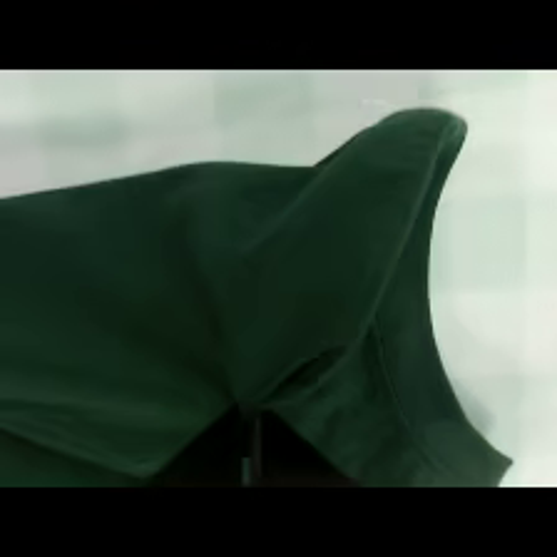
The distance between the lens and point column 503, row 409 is two hundred fifty-nine millimetres.
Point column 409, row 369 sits two hundred fifty-four millimetres from the camera.
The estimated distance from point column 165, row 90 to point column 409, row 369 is one hundred fifty-eight millimetres.
